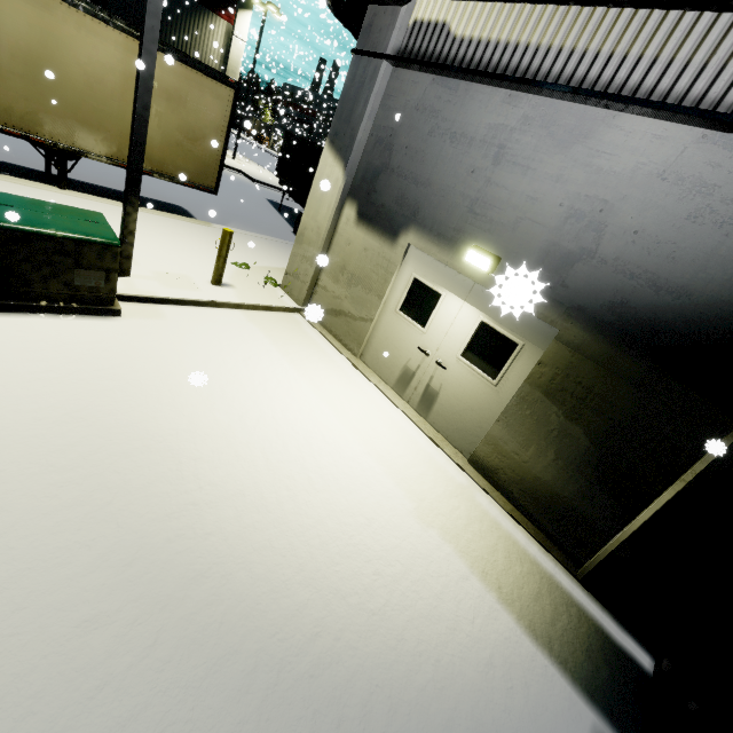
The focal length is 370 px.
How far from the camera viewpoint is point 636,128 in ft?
13.9

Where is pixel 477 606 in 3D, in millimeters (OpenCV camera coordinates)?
(1153, 2504, 3824)

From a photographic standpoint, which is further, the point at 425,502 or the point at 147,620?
the point at 425,502

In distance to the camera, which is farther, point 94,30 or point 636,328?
point 94,30

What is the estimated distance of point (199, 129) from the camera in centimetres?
950

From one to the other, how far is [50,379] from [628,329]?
22.0ft

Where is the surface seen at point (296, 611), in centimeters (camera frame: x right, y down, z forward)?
(-59, 206, 309)

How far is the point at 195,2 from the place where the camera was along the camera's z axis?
76.2ft

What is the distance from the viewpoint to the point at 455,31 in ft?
18.8

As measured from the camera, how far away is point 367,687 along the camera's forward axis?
9.28 ft

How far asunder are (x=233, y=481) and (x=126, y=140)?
9225 mm

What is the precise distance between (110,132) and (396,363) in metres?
8.54

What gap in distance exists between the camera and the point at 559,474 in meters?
5.02

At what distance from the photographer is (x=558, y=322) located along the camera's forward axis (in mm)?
4926

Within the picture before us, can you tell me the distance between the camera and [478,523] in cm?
490

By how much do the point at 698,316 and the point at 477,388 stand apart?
9.13 feet

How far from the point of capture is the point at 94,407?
13.2 ft

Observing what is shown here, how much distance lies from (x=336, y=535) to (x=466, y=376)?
331 centimetres

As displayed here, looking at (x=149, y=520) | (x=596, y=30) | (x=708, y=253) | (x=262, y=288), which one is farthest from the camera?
(x=262, y=288)

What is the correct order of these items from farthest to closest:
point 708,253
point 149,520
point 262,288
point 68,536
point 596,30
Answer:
point 262,288, point 596,30, point 708,253, point 149,520, point 68,536

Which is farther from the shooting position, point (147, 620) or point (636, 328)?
point (636, 328)

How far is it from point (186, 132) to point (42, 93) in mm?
2767

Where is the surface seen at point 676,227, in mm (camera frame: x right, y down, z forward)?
(3424, -1538, 4051)
